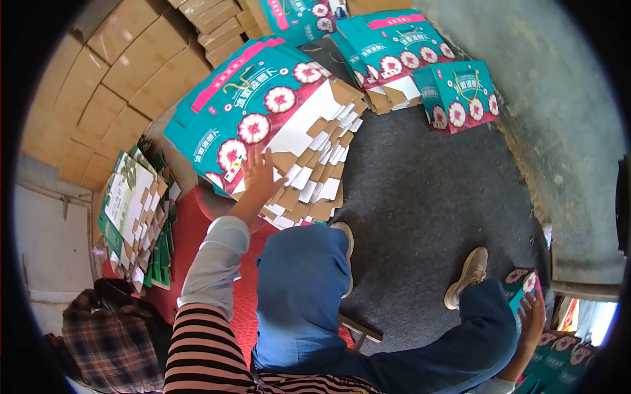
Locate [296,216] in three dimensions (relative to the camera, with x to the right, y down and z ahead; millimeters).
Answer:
(-79, 30, 594)

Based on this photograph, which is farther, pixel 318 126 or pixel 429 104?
pixel 429 104

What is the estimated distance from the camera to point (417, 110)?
28.54 inches

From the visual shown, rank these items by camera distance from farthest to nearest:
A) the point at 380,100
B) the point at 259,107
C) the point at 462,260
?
the point at 380,100 → the point at 462,260 → the point at 259,107

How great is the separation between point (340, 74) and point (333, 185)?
585 millimetres

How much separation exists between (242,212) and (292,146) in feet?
0.766

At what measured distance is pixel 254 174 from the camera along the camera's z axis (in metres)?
0.437

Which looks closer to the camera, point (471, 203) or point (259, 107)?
point (259, 107)

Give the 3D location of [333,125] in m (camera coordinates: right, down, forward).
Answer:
(0.031, -0.241, 0.573)

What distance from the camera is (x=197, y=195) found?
68.5cm

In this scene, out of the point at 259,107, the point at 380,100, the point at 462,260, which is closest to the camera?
the point at 259,107

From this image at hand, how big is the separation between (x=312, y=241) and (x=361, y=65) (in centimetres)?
75.2

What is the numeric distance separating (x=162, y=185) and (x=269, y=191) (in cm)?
53.3

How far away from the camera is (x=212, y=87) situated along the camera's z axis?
1.594 feet

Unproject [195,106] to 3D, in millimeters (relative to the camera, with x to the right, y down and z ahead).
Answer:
(-395, -307, 478)

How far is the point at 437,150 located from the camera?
27.28 inches

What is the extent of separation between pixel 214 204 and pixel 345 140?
519 millimetres

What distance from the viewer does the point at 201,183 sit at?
791 millimetres

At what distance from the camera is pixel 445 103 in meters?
0.535

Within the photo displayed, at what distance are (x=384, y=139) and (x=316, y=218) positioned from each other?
1.313 feet

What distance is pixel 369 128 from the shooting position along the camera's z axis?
732 millimetres

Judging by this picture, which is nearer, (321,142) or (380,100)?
(321,142)

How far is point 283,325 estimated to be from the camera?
0.231m
